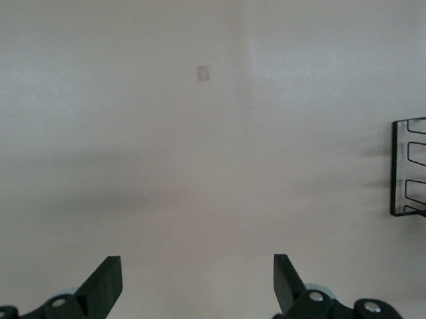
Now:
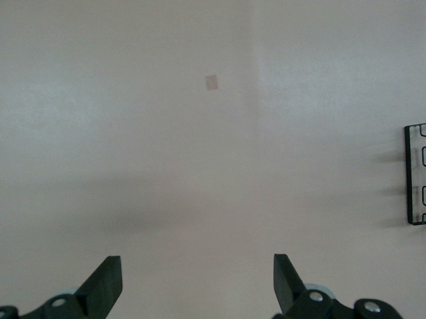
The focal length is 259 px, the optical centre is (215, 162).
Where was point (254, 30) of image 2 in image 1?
[248, 19]
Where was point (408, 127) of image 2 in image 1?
[396, 123]
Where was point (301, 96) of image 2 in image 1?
[294, 89]
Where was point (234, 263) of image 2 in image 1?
[224, 253]
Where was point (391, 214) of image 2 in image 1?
[375, 206]
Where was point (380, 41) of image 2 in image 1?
[374, 34]
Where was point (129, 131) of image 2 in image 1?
[117, 123]
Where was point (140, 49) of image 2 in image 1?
[127, 36]
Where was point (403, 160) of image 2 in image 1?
[389, 154]
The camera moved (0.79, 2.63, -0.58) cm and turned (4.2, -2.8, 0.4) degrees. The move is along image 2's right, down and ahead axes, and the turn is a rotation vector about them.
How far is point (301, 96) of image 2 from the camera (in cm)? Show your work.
In image 1: (294, 89)
Lens distortion: small
Corrected for the turn = (294, 89) rotated by (-4.2, 2.8, -0.4) degrees = (306, 108)
Parallax in y = 108 − 96 = 12 px
Pixels from centre = 108 − 162 = -54 px
Depth = (focal length × move down − pixels from centre × move ahead) / parallax = (259 × 2.63 − (-54) × (-0.58)) / 12 = (681.17 − 31.32) / 12 = 649.85 / 12 = 54.2 cm
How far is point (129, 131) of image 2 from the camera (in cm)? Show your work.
In image 1: (117, 123)
Lens distortion: small
Corrected for the turn = (117, 123) rotated by (-4.2, 2.8, -0.4) degrees = (132, 143)
Parallax in y = 143 − 131 = 12 px
Pixels from centre = 143 − 162 = -19 px
Depth = (focal length × move down − pixels from centre × move ahead) / parallax = (259 × 2.63 − (-19) × (-0.58)) / 12 = (681.17 − 11.02) / 12 = 670.15 / 12 = 55.8 cm
